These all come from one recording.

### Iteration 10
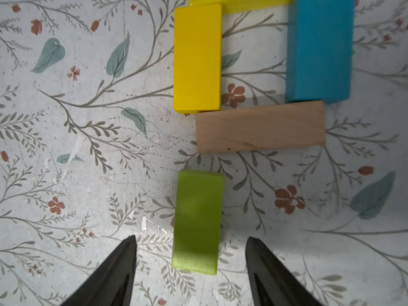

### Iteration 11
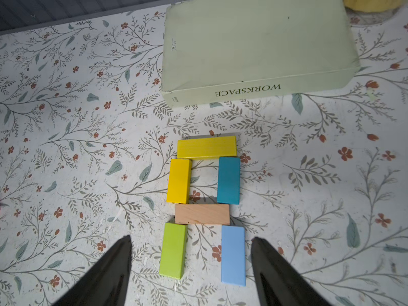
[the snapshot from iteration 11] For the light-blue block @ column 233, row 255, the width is 0.029 m.
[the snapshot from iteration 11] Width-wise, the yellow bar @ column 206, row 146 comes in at 0.031 m.
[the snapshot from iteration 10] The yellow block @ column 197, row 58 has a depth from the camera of 0.107 m.
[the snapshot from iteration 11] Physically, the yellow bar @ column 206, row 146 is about 0.090 m in length.
